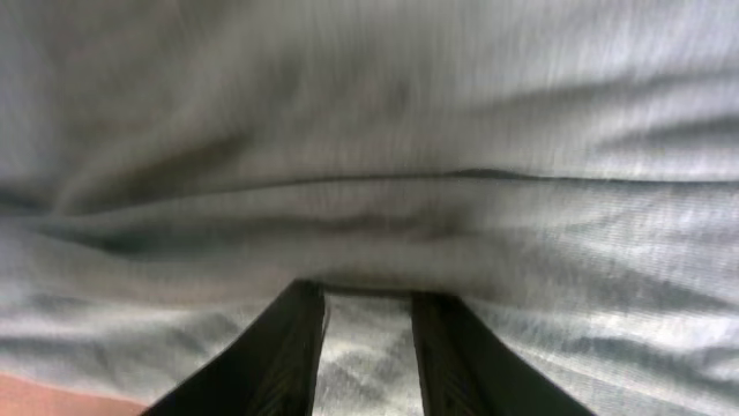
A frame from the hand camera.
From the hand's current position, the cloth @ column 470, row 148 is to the right.
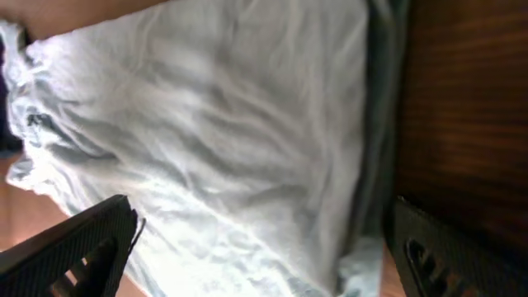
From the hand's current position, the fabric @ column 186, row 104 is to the left.
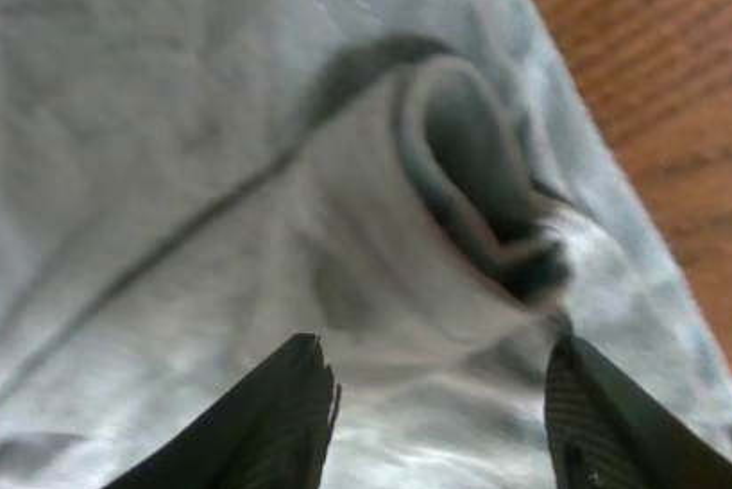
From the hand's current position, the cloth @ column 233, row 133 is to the left.
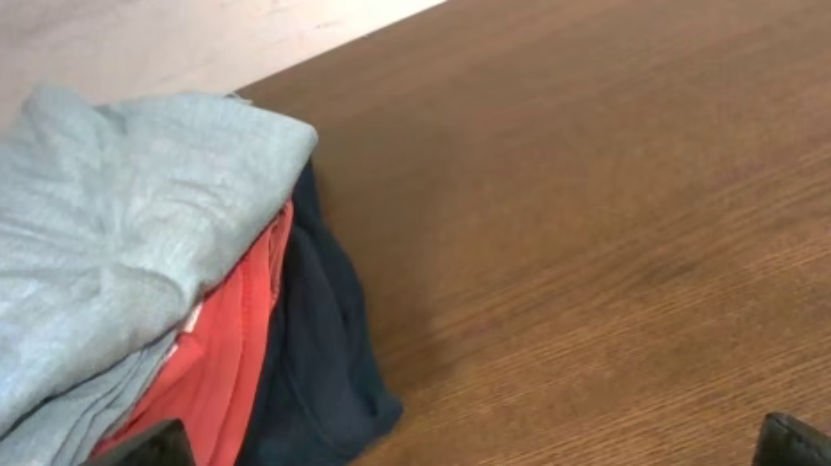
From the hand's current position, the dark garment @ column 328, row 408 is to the left.
